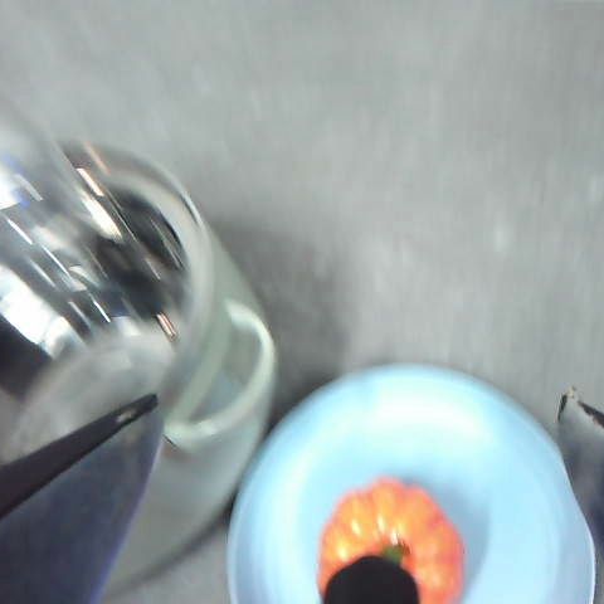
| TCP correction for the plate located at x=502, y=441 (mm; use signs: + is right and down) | (+87, +134) |
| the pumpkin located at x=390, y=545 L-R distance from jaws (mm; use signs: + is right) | +14 |
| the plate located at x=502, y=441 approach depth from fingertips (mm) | 178 |
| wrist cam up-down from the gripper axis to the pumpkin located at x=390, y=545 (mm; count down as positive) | +141 |
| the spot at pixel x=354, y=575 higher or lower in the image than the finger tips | lower |
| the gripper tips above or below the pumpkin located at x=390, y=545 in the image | above |
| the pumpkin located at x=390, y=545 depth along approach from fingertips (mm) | 101 |
